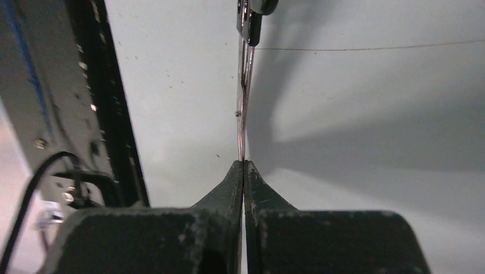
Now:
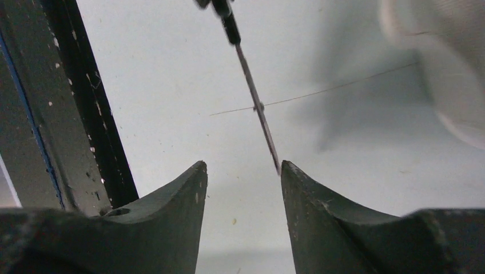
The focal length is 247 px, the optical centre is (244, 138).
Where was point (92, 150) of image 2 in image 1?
[84, 68]
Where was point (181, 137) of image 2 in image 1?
[195, 73]
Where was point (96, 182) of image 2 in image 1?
[87, 108]
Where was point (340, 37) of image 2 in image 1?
out of view
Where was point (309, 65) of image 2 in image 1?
out of view
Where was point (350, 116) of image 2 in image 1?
[452, 93]
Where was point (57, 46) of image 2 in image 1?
out of view
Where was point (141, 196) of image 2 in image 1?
[137, 135]
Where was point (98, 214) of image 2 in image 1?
[88, 144]
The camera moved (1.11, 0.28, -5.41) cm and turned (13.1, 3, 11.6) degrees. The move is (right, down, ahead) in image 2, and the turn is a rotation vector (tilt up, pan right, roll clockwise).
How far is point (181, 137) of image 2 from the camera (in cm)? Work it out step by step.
In image 1: (195, 73)
Lens distortion: small
Corrected for the turn = (195, 73) rotated by (-13.1, -3, -11.6) degrees = (177, 142)
Shift in y = 142 - 137 = 5 px, too small to triangulate
Depth by eye: about 21.4 cm
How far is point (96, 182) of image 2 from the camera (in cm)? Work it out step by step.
In image 1: (87, 108)
Lens distortion: small
Corrected for the turn = (87, 108) rotated by (-13.1, -3, -11.6) degrees = (69, 200)
Shift in x = 69 - 96 = -27 px
Pixels from centre = 69 - 244 = -175 px
Depth = (focal length * move right - pixels from centre * move ahead) / shift = (247 * 1.11 - (-175) * (-5.41)) / (-27) = (274.17 - 946.75) / (-27) = -672.58 / (-27) = 24.9 cm
